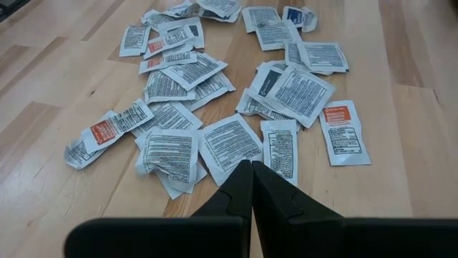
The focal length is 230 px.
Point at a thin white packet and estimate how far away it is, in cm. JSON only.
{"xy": [230, 142], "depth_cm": 19.6}
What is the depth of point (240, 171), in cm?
9.1
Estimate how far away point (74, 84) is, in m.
0.245
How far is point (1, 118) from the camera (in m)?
0.222
